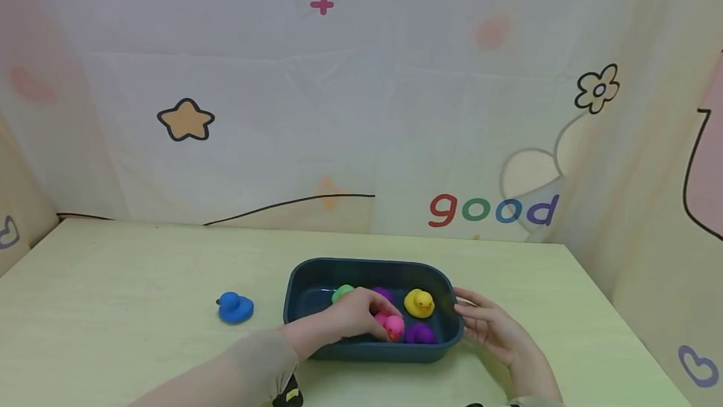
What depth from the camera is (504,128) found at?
68.5 centimetres

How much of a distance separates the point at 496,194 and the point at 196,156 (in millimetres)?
575

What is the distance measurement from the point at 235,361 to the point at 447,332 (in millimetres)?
326

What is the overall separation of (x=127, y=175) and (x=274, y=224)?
288 millimetres

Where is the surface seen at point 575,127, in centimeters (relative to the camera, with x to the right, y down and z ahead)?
(38.2, -15.2, 68.3)

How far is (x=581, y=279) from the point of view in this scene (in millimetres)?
731

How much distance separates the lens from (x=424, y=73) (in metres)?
0.632

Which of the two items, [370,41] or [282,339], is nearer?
[282,339]

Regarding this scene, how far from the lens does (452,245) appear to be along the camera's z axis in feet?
2.583

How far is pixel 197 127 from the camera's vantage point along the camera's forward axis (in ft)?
2.080

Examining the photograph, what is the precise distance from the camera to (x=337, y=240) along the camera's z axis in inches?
30.61

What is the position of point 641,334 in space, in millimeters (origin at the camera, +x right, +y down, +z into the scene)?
(445, 230, 636)

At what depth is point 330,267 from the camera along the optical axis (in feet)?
2.103

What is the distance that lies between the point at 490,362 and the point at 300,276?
0.298 m

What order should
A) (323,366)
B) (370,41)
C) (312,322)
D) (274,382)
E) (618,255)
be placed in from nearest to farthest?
(274,382)
(312,322)
(323,366)
(370,41)
(618,255)

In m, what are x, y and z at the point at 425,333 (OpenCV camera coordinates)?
(0.091, 0.204, 0.557)

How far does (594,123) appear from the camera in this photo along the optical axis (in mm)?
687

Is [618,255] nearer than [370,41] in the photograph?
No

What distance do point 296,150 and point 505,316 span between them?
44.4 cm

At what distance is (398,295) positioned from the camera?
0.654 meters

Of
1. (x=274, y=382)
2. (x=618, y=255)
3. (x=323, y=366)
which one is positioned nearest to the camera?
(x=274, y=382)

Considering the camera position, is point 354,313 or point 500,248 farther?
point 500,248

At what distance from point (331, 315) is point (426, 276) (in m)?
0.212
